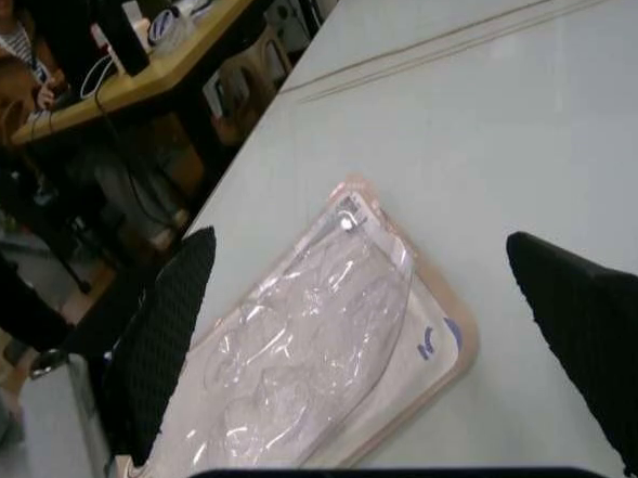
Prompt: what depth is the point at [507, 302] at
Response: 146 millimetres.

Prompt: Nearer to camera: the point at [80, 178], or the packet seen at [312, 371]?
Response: The packet seen at [312, 371].

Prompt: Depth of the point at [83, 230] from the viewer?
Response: 1677 millimetres.

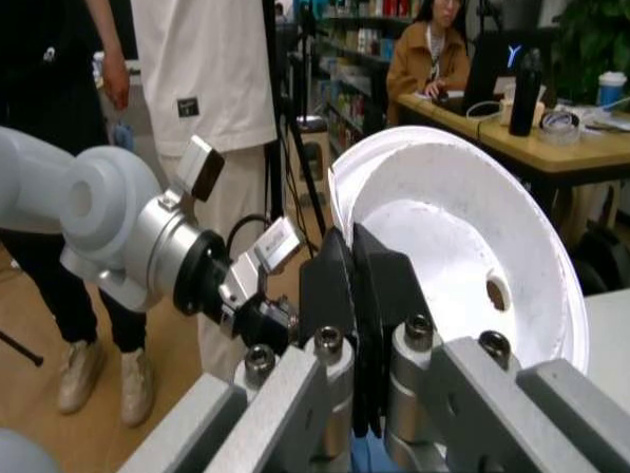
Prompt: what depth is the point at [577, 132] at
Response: 1137 millimetres.

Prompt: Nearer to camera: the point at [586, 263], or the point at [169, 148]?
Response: The point at [169, 148].

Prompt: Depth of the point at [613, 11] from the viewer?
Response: 1916 millimetres.

